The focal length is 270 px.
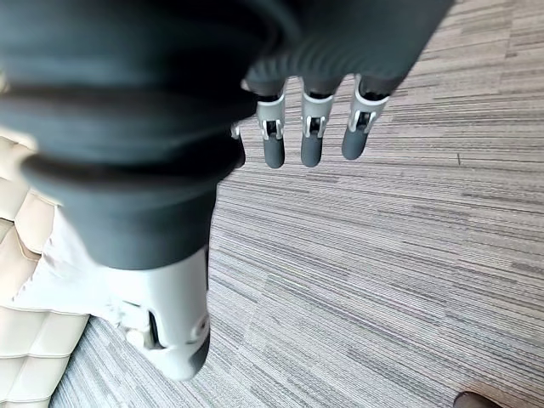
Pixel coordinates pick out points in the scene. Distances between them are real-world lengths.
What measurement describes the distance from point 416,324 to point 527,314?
0.588 feet

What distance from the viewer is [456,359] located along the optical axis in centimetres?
50.3

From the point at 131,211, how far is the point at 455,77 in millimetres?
874

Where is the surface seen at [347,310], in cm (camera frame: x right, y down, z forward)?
(21.3, 22.5, 64.8)

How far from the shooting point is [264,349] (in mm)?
743

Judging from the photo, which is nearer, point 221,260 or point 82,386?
point 221,260

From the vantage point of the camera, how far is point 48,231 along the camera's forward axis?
3.569 feet

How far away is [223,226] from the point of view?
1.004m

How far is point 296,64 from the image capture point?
0.072m

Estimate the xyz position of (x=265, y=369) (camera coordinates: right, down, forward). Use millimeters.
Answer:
(19, 408, 725)

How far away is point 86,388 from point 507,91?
5.740 feet

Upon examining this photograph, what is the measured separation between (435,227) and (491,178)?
0.145 m

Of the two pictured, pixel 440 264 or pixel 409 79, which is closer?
pixel 440 264

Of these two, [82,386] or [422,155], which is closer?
[422,155]

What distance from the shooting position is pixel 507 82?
597mm

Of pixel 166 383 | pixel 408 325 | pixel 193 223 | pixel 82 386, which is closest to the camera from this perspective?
pixel 193 223

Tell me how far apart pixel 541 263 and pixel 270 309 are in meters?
0.586

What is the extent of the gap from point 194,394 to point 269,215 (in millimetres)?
601

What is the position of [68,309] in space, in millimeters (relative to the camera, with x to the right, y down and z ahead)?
(-736, 360, 1051)

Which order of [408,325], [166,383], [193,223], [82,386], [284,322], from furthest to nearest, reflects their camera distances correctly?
[82,386] → [166,383] → [284,322] → [408,325] → [193,223]

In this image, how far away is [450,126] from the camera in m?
0.641

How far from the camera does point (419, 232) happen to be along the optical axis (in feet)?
1.999

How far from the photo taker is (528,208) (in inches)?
20.10
